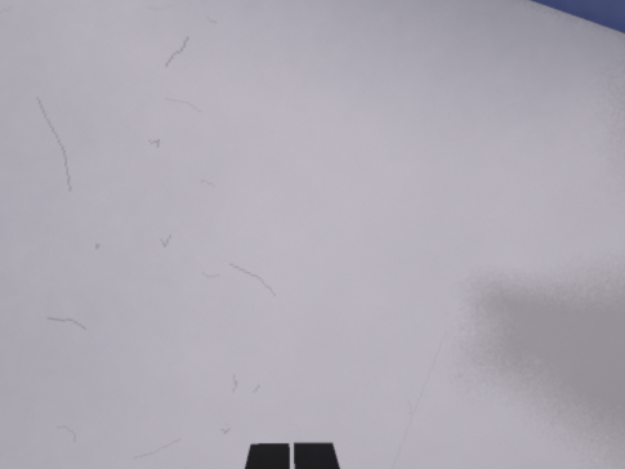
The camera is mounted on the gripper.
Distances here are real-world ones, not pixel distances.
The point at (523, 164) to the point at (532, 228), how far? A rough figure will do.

22 millimeters

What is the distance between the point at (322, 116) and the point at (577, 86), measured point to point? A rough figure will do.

79 millimeters

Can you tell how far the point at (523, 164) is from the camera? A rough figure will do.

223 millimeters

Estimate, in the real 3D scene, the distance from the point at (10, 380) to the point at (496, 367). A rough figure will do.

173 millimeters

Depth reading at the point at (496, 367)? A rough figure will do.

247 millimeters

